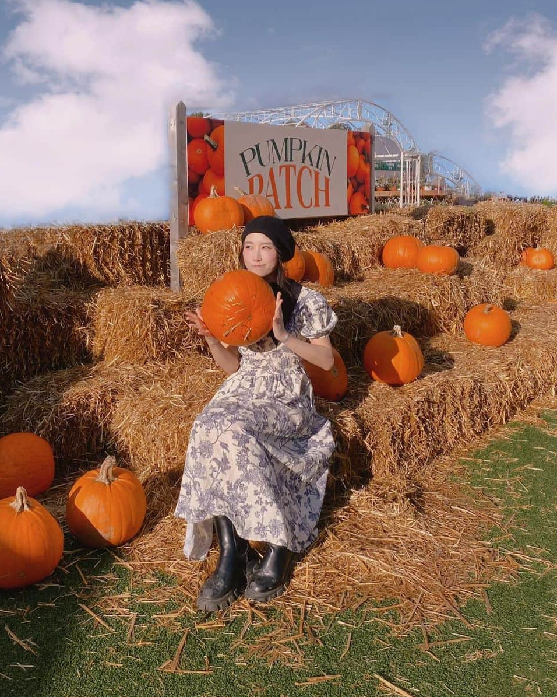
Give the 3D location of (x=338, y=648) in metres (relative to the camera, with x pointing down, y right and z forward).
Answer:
(1.13, 0.23, 2.42)

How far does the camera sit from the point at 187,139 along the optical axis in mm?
5610

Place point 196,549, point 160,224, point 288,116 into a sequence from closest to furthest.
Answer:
1. point 196,549
2. point 160,224
3. point 288,116

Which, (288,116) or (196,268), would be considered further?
(288,116)

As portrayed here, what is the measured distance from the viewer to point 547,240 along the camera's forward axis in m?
11.0

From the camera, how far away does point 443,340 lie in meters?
5.83

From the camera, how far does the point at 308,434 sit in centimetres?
326

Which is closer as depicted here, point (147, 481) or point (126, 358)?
point (147, 481)

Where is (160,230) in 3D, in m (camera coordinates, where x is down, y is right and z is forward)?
(-1.17, -1.16, 6.24)

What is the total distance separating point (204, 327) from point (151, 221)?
356 centimetres

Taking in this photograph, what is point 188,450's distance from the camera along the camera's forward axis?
282 cm

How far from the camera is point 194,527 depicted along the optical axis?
288cm

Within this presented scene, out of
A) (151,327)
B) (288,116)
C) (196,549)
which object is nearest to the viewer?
(196,549)

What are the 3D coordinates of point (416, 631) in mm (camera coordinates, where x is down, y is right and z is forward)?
(1112, 541, 2528)

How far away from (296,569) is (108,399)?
6.17ft

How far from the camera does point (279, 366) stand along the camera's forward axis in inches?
125

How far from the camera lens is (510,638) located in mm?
2483

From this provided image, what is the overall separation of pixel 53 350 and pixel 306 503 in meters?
2.68

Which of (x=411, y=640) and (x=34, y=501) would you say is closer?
(x=411, y=640)

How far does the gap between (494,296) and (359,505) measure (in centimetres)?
388

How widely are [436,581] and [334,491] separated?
0.84 meters

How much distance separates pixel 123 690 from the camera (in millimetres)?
2201

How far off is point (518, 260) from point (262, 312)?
342 inches
